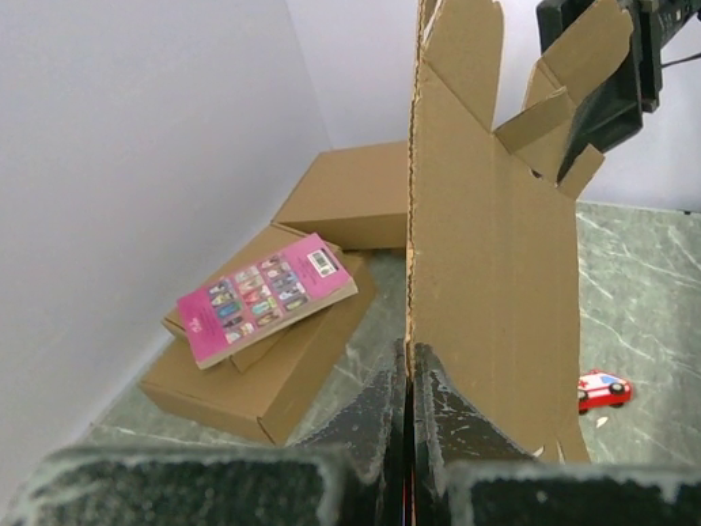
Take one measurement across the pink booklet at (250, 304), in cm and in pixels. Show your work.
Actual size ≈ 19.5 cm
Endpoints: (187, 336), (337, 261)
Size in pixels = √((337 − 187)² + (336 − 261)²) = 168 px
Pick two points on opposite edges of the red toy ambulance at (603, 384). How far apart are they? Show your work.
Actual size ≈ 3.7 cm
Endpoints: (603, 372), (605, 406)
Size in pixels = √((605 − 603)² + (406 − 372)²) = 34 px
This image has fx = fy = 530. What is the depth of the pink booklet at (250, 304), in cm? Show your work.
Depth = focal length × actual size / size in pixels = 530 × 19.5 / 168 = 61.5 cm
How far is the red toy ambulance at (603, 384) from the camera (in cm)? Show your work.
Depth = focal length × actual size / size in pixels = 530 × 3.7 / 34 = 57.7 cm
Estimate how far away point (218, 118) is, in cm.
77.6
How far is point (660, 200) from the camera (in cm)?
82.8
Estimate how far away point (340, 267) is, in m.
0.66
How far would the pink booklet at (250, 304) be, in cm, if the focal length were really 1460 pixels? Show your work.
Depth = focal length × actual size / size in pixels = 1460 × 19.5 / 168 = 169.5 cm
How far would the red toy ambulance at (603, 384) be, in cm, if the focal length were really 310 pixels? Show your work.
Depth = focal length × actual size / size in pixels = 310 × 3.7 / 34 = 33.7 cm
